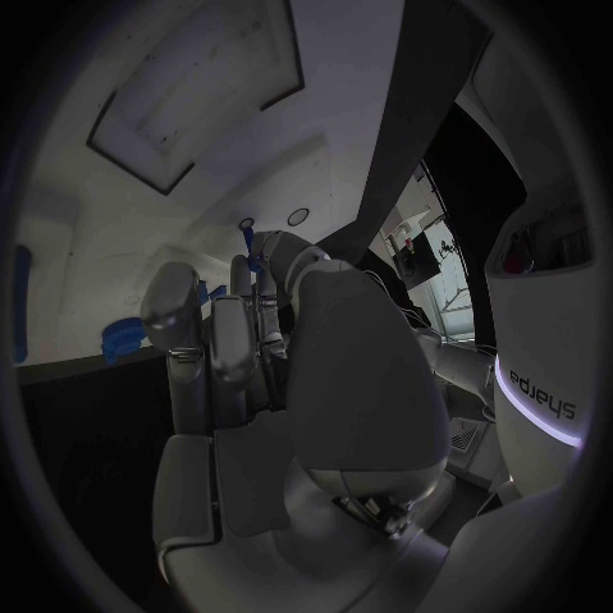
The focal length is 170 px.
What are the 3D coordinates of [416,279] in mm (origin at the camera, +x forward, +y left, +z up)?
(1554, -1127, 220)

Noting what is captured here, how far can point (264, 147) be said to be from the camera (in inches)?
3.05

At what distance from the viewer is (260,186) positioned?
0.097 meters

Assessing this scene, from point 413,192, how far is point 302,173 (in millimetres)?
1777

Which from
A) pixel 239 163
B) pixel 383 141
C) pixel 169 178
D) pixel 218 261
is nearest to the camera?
pixel 169 178

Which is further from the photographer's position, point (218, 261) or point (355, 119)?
point (218, 261)

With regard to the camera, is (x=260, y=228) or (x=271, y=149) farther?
(x=260, y=228)

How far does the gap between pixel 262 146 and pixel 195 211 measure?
0.173 feet

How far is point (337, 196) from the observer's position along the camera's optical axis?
0.537 feet

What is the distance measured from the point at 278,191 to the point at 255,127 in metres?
0.046

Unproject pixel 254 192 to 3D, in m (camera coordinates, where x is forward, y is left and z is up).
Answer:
(0.099, 0.034, 0.059)

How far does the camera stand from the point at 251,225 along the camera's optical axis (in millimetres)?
129

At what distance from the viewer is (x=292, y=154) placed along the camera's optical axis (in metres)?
0.088

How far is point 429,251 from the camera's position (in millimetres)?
1359

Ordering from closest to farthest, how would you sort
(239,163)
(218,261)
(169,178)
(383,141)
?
1. (169,178)
2. (239,163)
3. (383,141)
4. (218,261)

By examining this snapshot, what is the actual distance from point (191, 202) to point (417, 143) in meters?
0.217

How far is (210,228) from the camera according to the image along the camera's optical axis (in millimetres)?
106

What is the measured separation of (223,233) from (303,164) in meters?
0.072

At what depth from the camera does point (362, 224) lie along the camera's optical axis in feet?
0.953

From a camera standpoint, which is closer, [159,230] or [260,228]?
[159,230]

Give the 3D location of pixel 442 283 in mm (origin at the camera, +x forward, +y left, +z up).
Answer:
(2874, -2763, 375)

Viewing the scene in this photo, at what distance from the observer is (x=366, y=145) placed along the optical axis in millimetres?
112
